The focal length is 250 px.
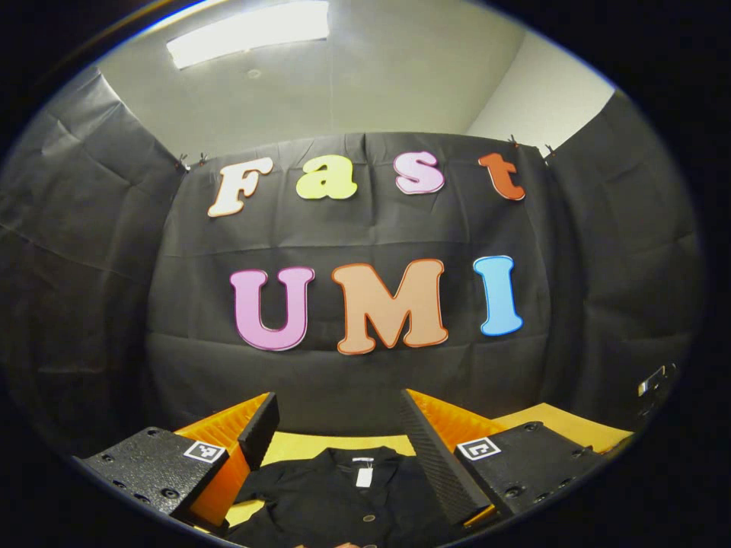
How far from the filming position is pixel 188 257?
762mm

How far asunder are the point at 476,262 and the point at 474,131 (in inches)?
77.24

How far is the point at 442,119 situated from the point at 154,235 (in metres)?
2.413

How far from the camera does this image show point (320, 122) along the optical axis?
180.5 centimetres

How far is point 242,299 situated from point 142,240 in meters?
0.550

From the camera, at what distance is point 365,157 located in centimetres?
85.8

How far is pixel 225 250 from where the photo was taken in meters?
0.767

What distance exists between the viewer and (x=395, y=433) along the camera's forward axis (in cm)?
59.0

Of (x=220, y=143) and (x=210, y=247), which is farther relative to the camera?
(x=220, y=143)

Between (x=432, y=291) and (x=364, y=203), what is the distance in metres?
0.401

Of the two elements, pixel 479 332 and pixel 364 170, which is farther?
pixel 364 170

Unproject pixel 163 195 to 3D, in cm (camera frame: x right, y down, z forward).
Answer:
(-90.7, -41.8, 75.7)

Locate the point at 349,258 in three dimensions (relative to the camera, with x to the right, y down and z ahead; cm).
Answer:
(-4.7, -5.4, 73.3)

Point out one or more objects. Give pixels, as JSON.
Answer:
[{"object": "white label", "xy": [363, 476]}]

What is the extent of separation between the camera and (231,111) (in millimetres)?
1443

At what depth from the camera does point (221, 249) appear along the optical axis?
76.9 centimetres

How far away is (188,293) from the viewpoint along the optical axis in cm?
71.5
